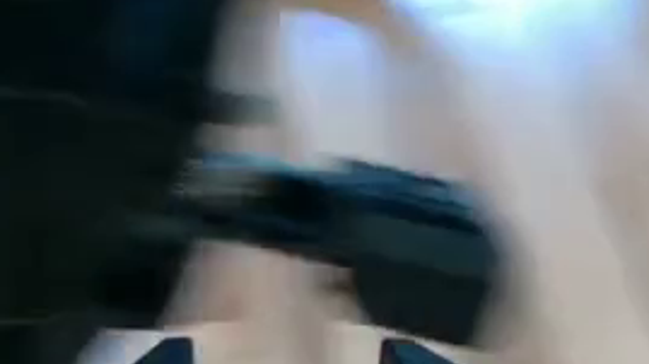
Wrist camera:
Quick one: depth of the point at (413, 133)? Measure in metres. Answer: approximately 0.453 metres
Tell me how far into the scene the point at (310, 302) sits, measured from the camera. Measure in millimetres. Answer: approximately 370 millimetres
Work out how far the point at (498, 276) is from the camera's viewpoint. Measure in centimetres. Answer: approximately 13.9 centimetres
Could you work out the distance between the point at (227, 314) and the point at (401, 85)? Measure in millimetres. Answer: approximately 192 millimetres
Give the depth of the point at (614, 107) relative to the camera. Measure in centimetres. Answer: approximately 45.9 centimetres
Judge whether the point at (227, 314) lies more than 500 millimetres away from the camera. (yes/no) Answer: no
